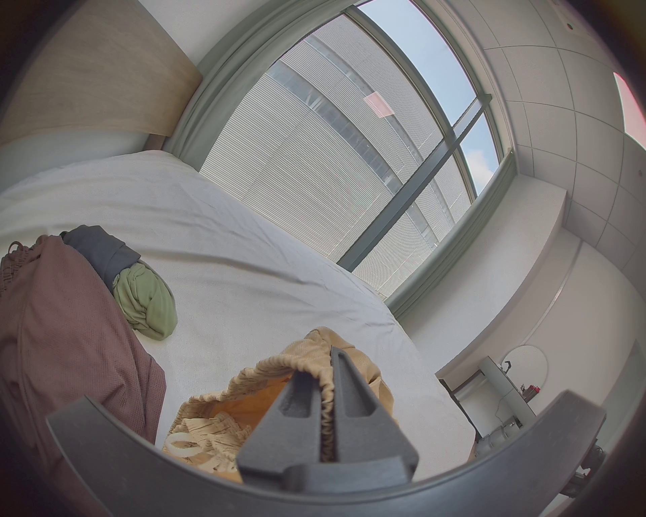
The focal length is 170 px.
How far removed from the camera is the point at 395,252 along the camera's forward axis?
1619 mm

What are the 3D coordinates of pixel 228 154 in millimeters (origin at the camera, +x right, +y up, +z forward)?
(-593, 658, 922)

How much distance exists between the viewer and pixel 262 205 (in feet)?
3.809

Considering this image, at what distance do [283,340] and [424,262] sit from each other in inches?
70.24

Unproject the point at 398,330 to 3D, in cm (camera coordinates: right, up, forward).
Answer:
(52.5, -49.8, 110.0)

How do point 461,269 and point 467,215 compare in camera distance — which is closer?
point 467,215

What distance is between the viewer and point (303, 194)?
3.987 feet

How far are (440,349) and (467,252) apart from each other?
3.836ft

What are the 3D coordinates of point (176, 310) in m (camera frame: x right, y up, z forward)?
(-0.251, -0.089, 0.238)

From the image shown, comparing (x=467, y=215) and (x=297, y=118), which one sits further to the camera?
(x=467, y=215)

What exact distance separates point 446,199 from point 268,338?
6.556 ft

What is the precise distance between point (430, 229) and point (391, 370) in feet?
5.025

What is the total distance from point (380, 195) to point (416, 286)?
104.3cm

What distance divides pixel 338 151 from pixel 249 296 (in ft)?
3.793

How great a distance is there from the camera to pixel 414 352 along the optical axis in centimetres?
95.7

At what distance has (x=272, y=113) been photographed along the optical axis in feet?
2.885

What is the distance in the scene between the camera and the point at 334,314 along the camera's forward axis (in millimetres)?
670

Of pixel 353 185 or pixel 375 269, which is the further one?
pixel 375 269

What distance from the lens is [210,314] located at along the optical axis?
301mm

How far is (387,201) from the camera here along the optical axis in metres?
1.453

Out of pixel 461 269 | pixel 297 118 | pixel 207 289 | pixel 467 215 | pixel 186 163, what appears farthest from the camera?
pixel 461 269

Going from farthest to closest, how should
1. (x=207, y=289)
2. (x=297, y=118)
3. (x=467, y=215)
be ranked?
1. (x=467, y=215)
2. (x=297, y=118)
3. (x=207, y=289)

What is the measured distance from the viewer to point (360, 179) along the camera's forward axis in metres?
1.284
